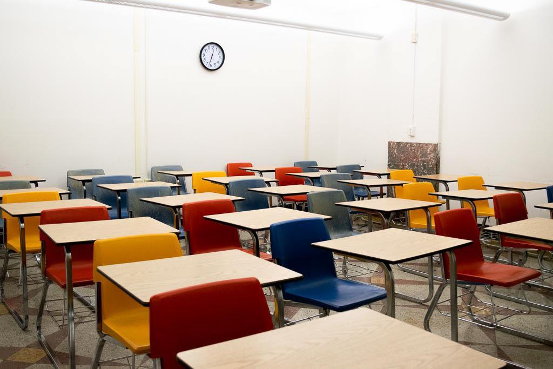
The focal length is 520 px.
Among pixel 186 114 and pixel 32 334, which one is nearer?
pixel 32 334

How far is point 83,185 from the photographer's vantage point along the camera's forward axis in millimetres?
6773

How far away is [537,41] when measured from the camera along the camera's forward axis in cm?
712

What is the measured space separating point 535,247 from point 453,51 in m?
4.57

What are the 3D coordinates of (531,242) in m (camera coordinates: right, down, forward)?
(2.29, 0.52, 4.70)

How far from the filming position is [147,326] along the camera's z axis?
263 centimetres

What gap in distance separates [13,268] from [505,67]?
6882mm

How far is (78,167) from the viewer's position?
7.79 metres

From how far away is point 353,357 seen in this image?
59.9 inches

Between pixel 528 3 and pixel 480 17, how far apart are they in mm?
762

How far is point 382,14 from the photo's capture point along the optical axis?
9477 mm

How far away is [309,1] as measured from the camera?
9688 millimetres

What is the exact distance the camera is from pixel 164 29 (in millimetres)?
8352

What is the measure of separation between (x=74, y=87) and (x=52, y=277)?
194 inches

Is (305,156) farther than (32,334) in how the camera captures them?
Yes

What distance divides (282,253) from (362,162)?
7.11 m

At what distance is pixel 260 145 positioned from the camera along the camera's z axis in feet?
31.7

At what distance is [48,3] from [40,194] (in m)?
3.80

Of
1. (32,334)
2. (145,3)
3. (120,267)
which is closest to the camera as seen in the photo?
(120,267)

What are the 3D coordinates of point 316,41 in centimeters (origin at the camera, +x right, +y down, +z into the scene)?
(78, -277, 1013)

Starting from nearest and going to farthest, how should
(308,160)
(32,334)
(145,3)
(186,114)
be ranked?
(32,334), (145,3), (186,114), (308,160)

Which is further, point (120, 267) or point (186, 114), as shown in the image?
point (186, 114)

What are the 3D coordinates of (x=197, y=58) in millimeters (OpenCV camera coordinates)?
(-1323, -2105, 8766)
